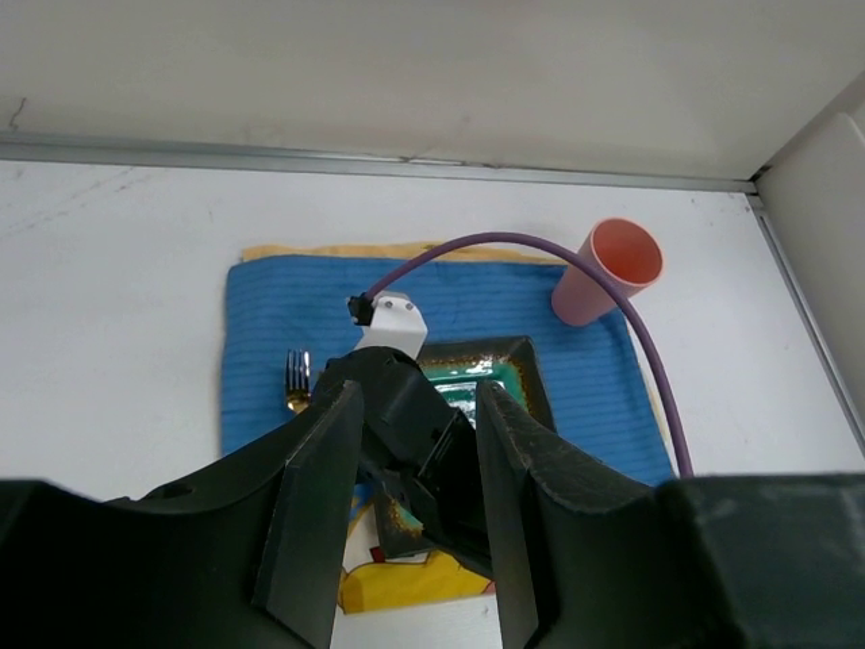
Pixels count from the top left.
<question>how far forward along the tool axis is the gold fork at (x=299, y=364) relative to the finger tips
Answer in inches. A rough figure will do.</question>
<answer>9 in</answer>
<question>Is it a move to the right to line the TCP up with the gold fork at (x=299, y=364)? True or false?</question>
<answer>false</answer>
